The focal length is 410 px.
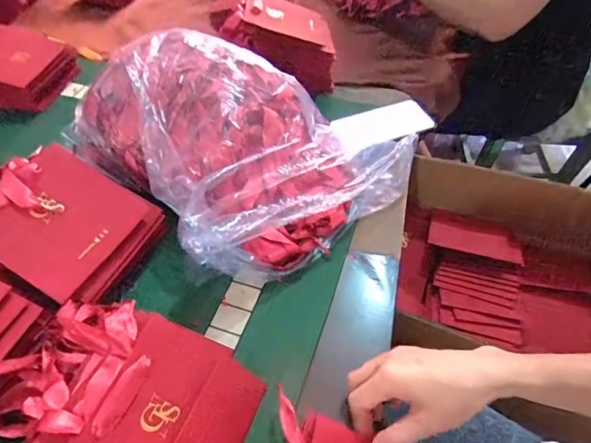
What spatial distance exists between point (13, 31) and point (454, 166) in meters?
0.833

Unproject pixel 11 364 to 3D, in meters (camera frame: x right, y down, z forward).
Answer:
(-0.272, 0.137, 0.388)

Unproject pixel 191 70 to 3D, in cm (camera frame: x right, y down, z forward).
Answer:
(-13.1, -19.1, 51.1)

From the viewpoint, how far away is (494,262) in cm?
74.7

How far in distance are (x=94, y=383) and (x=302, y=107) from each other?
38.3cm

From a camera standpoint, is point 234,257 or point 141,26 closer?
point 234,257

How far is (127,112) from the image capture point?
52.9 cm

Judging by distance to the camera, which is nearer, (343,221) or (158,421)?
(158,421)

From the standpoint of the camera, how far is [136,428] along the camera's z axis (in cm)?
33.7

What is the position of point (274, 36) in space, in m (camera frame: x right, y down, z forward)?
(-0.033, -0.296, 0.648)

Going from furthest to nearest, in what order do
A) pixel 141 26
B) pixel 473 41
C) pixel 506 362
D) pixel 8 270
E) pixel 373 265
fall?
pixel 141 26
pixel 473 41
pixel 373 265
pixel 8 270
pixel 506 362

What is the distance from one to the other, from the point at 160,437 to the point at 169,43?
19.19 inches

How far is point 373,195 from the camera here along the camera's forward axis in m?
0.553

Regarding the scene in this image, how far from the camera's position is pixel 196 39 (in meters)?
0.575

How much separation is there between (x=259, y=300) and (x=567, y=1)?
786 millimetres

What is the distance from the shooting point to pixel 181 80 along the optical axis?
51.3 centimetres

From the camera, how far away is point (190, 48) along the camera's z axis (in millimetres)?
554

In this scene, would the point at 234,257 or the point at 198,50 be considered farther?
the point at 198,50

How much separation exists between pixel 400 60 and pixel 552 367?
595 mm

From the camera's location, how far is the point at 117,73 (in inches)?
21.99

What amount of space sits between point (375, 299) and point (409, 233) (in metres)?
0.315

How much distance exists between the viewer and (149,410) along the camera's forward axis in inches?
13.64

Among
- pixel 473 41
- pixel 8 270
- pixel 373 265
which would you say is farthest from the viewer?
pixel 473 41
